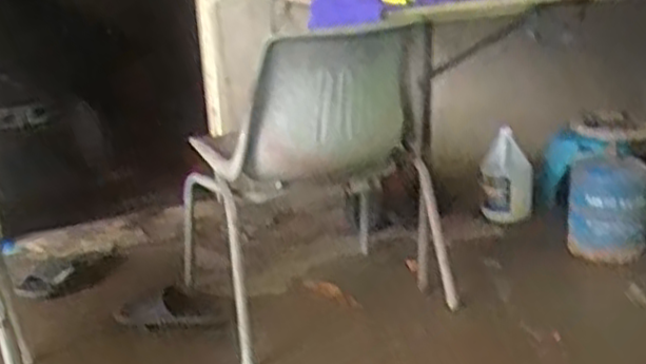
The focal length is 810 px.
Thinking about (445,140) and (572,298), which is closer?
(572,298)

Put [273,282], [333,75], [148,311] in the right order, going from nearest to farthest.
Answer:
[333,75] → [148,311] → [273,282]

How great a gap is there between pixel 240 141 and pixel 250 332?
0.465m

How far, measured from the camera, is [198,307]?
1953 millimetres

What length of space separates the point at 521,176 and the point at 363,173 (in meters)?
0.630

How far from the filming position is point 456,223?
2.402 m

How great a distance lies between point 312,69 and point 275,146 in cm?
18.1

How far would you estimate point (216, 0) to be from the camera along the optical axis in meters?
2.143

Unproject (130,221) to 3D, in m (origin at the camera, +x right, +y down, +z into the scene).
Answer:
(-0.556, 0.112, 2.330)

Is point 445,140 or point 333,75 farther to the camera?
point 445,140

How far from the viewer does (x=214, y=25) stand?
2.210 meters

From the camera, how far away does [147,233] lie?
2346 millimetres

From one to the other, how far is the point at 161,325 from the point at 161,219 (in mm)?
545

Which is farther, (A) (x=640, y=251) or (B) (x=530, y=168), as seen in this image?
(B) (x=530, y=168)

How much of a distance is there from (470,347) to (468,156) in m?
0.670

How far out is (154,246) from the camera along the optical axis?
234.1cm

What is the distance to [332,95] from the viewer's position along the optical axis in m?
1.634

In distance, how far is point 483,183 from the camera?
2353 millimetres

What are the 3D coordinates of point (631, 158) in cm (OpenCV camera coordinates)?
(78.9, -5.9, 207.3)

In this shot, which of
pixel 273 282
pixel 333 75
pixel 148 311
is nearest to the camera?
pixel 333 75

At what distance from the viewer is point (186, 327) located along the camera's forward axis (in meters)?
1.958

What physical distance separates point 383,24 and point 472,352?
2.416 ft

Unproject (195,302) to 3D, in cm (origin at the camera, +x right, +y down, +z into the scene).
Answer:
(-30.8, 29.0, 195.5)
